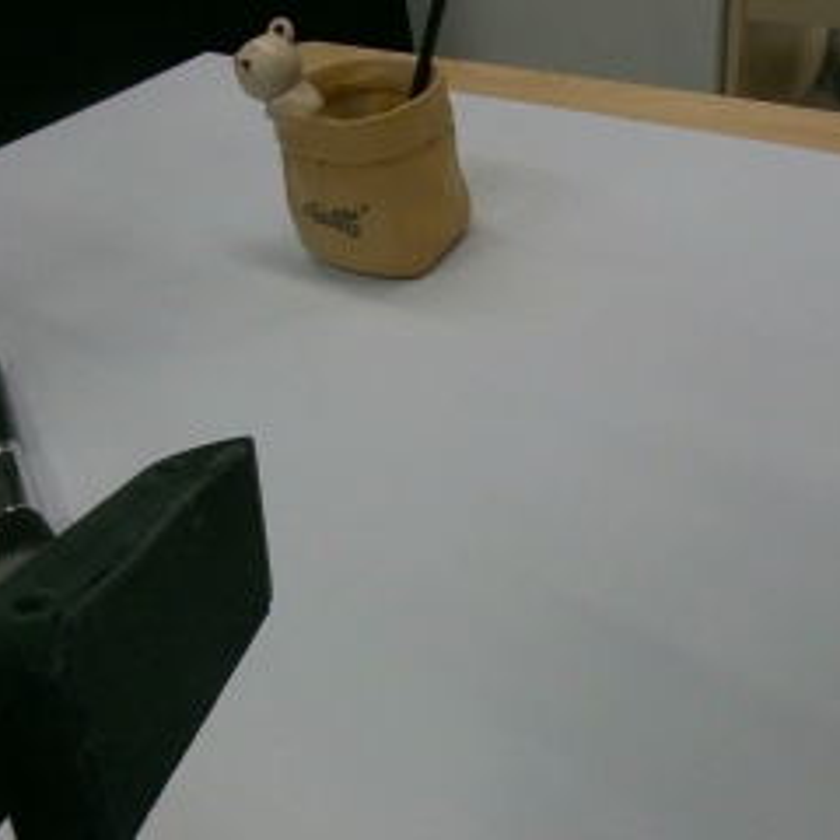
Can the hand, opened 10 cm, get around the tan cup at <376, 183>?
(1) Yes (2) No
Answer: 1
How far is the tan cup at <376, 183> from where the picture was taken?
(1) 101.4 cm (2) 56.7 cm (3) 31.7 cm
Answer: 3
